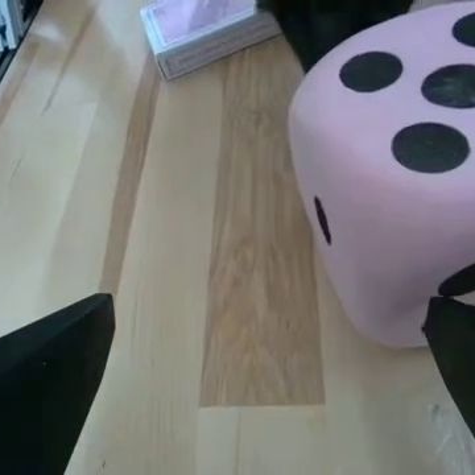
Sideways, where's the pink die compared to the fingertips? 4.5 centimeters right
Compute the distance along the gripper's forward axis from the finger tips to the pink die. About 0.7 centimeters
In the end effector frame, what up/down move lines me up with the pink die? 4.6 centimeters up
